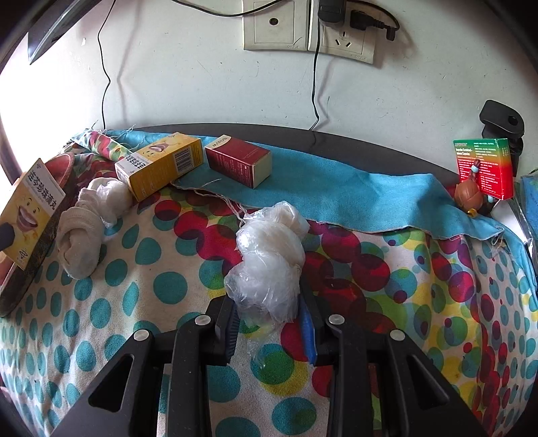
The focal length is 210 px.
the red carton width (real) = 38 mm
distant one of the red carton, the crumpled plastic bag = the red carton
